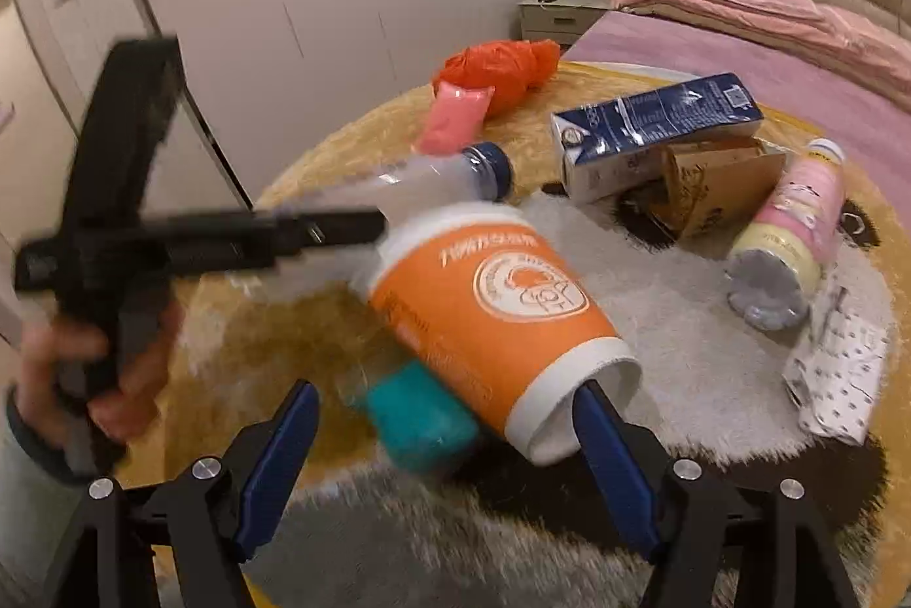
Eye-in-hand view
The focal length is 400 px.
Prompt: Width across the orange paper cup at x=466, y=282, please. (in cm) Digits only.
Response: 6.5

